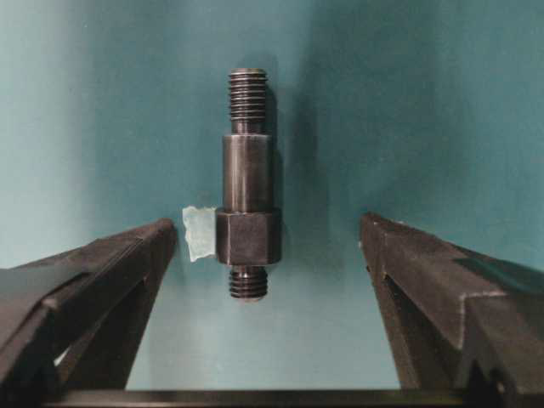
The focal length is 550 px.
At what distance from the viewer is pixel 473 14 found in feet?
0.522

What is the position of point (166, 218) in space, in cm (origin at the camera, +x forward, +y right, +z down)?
(16.3, -3.0, 0.2)

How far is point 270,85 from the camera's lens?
161mm

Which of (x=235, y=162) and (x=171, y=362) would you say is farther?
(x=171, y=362)

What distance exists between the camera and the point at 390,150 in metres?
0.167

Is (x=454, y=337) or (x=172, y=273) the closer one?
(x=454, y=337)

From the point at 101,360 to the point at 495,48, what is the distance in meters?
0.137

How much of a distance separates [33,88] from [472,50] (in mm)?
127

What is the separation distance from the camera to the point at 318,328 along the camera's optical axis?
17.7cm

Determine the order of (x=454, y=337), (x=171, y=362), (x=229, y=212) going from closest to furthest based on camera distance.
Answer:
(x=454, y=337) < (x=229, y=212) < (x=171, y=362)

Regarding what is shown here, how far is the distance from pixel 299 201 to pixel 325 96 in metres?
0.032

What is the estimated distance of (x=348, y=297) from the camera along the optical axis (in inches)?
6.93

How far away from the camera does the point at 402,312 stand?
12.9 cm

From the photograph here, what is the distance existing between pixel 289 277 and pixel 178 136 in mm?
55

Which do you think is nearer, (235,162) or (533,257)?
(235,162)

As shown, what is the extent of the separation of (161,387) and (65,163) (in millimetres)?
77

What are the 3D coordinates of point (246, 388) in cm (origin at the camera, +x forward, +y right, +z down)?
(17.9, -0.7, 5.7)

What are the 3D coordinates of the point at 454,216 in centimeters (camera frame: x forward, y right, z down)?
(17.2, 5.8, 0.1)

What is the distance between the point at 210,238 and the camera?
0.169m

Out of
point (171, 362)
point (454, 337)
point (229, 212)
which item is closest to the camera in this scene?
point (454, 337)

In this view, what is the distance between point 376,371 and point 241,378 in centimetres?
4.4

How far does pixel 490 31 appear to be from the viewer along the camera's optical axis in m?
0.161

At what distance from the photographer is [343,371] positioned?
7.10 inches
